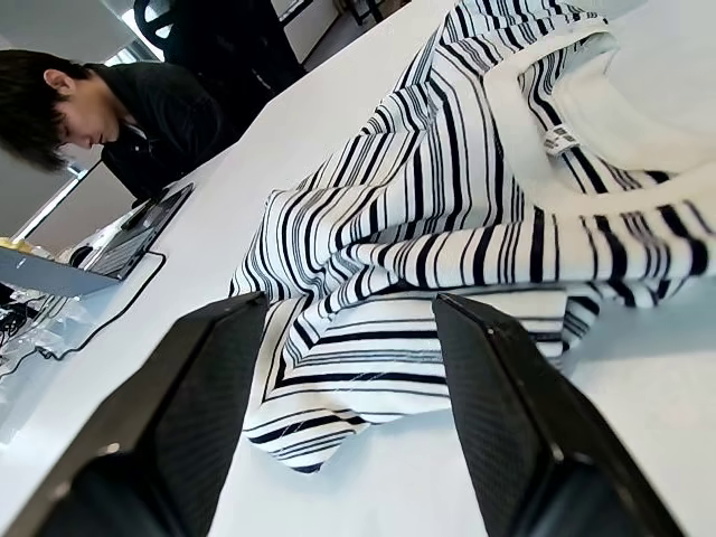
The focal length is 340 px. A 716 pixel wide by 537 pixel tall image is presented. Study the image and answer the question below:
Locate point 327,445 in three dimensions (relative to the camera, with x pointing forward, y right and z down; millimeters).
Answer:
(150, -15, 70)

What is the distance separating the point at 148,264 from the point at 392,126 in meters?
0.519

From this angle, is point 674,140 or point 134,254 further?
point 134,254

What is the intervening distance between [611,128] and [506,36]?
13.0cm

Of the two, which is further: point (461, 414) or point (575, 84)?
point (575, 84)

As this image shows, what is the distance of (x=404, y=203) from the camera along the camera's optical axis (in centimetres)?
17.2

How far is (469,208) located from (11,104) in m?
1.009

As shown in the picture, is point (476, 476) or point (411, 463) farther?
point (411, 463)

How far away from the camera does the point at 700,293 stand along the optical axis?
11.5cm

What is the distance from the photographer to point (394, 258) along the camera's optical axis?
0.497 ft

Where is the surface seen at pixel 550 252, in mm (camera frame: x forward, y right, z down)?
(123, 69, -13)

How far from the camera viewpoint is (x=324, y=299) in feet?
0.606

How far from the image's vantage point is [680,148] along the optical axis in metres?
0.146

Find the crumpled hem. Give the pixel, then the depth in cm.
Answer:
[335,380], 15.9 cm

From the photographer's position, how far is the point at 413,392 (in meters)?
0.141

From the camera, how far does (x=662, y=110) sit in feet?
0.543

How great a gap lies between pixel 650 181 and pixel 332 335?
15.3cm

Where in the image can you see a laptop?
[135, 231]

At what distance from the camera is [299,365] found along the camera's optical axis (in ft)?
0.572
